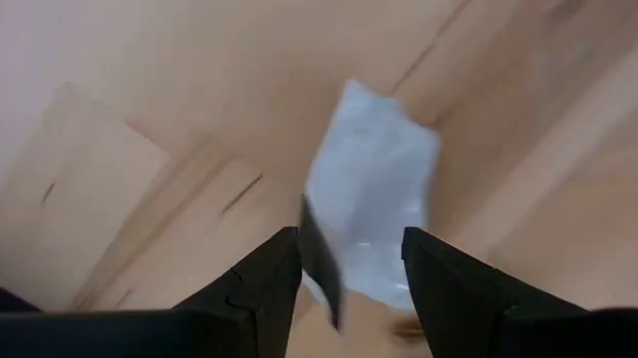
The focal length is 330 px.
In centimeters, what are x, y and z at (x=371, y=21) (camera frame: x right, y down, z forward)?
(1.9, -5.8, 12.2)

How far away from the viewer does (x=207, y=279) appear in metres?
0.146

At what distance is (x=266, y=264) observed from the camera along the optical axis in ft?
0.252

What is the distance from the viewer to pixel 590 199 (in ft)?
0.469

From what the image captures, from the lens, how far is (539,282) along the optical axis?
153 millimetres

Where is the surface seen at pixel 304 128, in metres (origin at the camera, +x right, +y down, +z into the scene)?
(-0.006, -0.020, 0.131)

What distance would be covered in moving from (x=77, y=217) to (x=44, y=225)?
0.014 m

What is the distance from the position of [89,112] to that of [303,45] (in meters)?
0.085

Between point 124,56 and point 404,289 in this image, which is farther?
point 404,289

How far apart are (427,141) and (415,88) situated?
2.1 centimetres

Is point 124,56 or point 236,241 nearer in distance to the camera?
point 124,56

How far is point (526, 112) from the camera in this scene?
0.434ft

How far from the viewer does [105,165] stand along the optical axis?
0.132 m

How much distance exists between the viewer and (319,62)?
0.410 feet

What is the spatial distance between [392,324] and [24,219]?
166 millimetres

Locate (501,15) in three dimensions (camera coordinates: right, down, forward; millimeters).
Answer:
(68, -61, 123)

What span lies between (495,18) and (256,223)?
122 mm

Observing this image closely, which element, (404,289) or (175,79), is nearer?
(175,79)

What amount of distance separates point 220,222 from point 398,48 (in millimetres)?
99

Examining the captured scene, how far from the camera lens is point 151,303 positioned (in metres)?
0.149

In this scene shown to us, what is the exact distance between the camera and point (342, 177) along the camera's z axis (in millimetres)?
132
